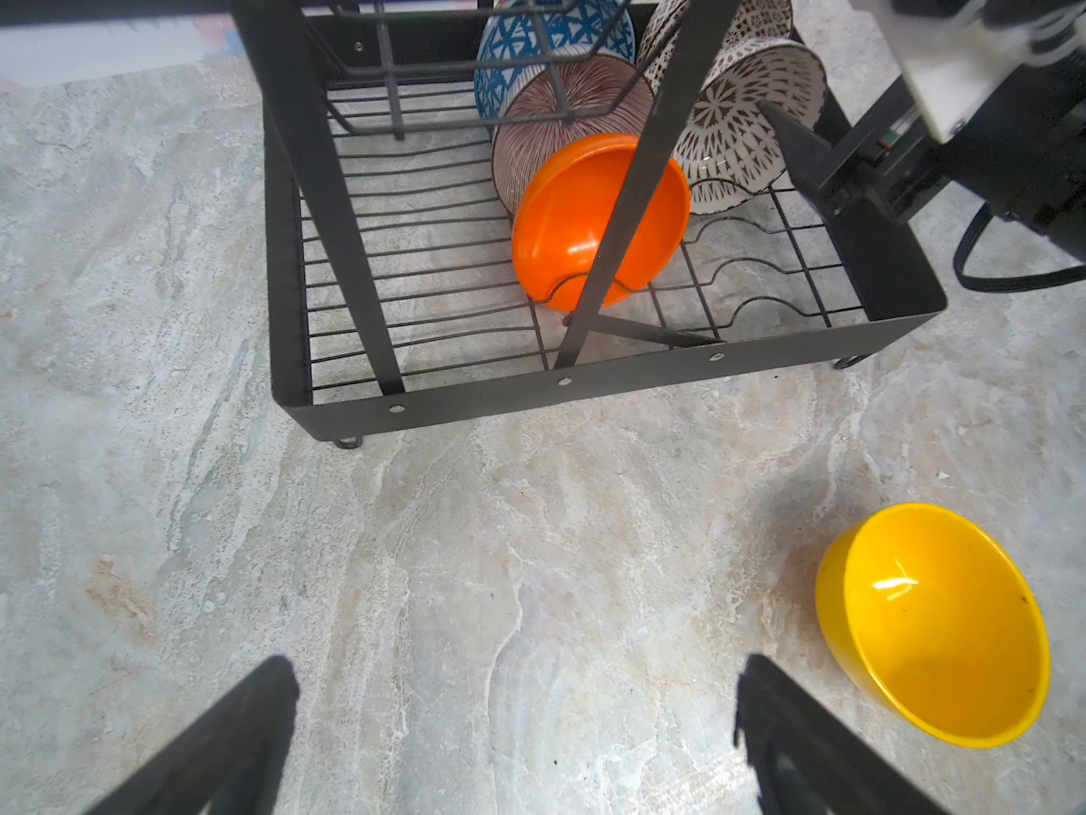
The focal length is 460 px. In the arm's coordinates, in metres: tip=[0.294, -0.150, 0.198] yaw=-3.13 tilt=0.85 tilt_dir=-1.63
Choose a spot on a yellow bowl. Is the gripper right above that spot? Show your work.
Yellow bowl: pixel (934, 620)
Going straight down, the gripper lands at: (489, 637)
Error right in the picture: about 0.270 m
Error up in the picture: about 0.006 m
Picture right, in the arm's axes = (cos(yaw), sin(yaw)) = (cos(-3.13), sin(-3.13)) = (-1.000, -0.012)
Picture up, in the arm's axes = (-sin(yaw), cos(yaw)) = (0.012, -1.000)
Move = error right * picture right + error up * picture up = 0.270 * (-1.000, -0.012) + 0.006 * (0.012, -1.000) = (-0.270, -0.009) m
New position = tip + move = (0.294, -0.150) + (-0.270, -0.009) = (0.024, -0.159) m
Distance to move = sqrt((-0.270)^2 + (-0.009)^2) = 0.270 m
Lined up (within 0.02 m)? 0.270 >= 0.02, so no
